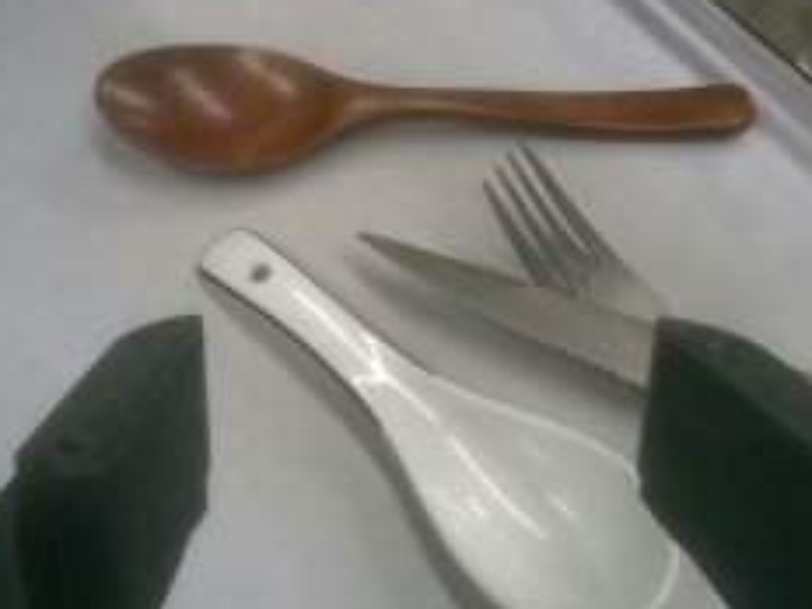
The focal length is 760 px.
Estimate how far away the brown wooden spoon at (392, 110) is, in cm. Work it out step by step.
Real size ≈ 18.1 cm
Edges: (99, 110), (754, 110)
Size in the image = 754 - 99 = 655 px
Depth = focal length * real size / size in the image = 760 * 18.1 / 655 = 21.0 cm
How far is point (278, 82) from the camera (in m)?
0.206
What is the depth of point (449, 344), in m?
0.195
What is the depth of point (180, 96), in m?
0.201
